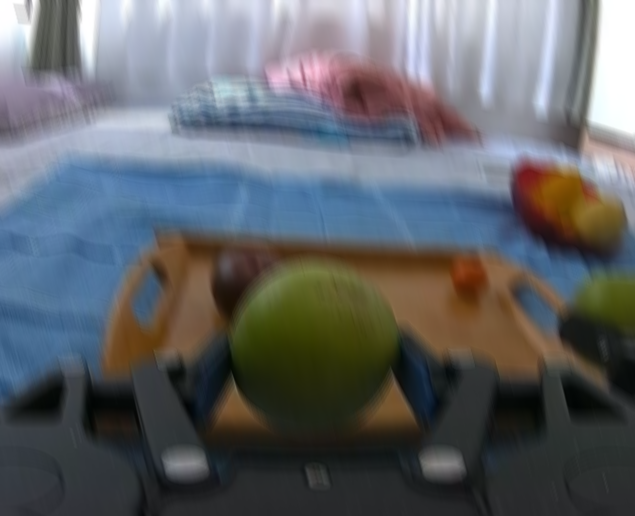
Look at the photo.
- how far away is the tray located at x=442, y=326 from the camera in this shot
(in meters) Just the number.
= 0.36
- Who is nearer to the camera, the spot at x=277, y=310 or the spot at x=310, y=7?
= spot at x=277, y=310
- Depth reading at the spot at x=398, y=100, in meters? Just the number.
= 1.21
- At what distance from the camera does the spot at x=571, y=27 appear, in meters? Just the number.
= 1.58
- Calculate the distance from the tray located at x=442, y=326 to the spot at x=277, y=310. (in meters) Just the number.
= 0.27
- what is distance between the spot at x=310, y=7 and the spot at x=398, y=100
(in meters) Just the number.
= 0.67
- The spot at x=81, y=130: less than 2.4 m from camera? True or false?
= True.
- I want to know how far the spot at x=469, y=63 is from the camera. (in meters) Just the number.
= 1.66
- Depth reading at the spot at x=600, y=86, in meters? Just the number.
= 1.48
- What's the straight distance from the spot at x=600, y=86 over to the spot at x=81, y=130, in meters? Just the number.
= 1.96
